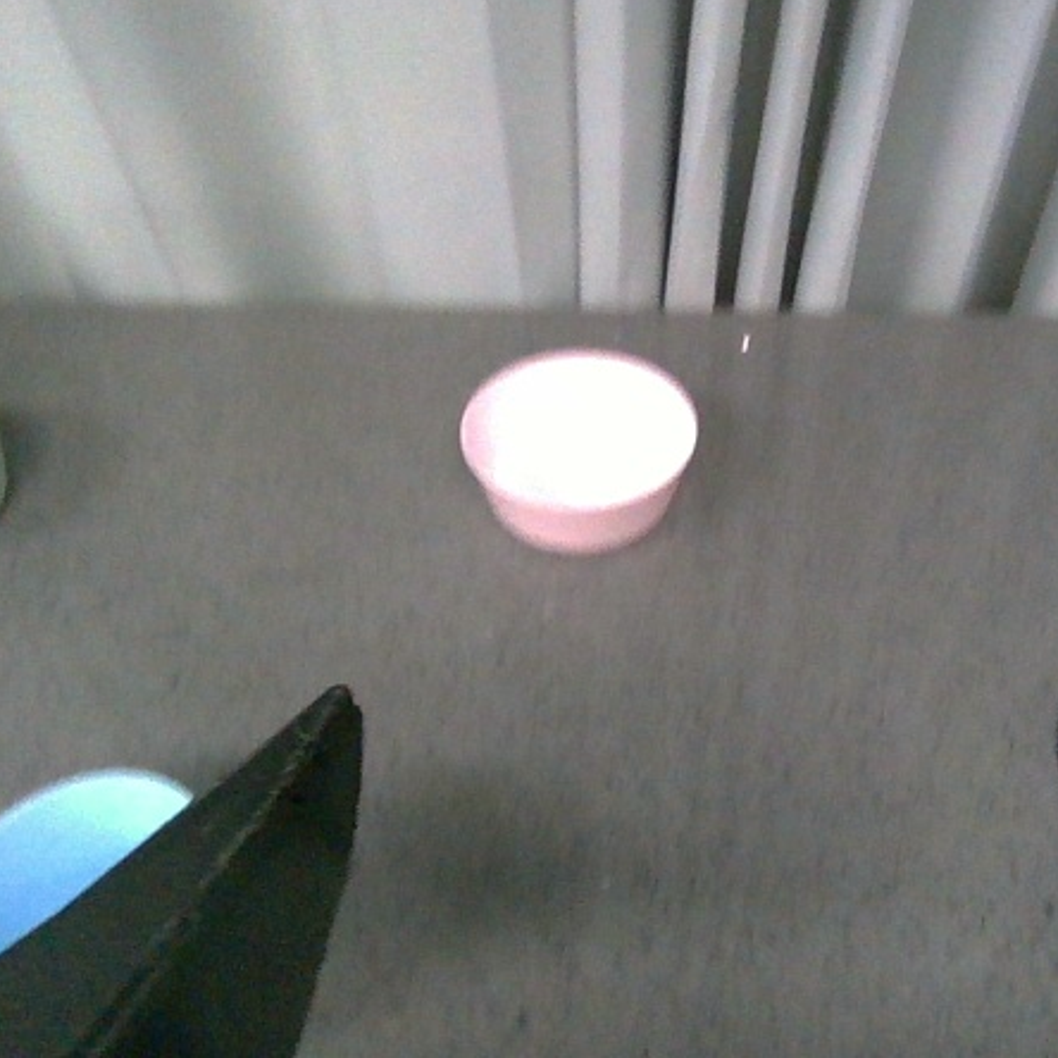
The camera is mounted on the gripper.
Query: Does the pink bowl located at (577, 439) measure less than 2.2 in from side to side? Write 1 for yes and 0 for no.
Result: 0
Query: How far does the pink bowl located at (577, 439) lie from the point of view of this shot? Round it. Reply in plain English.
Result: The camera depth at the pink bowl located at (577, 439) is 21 in.
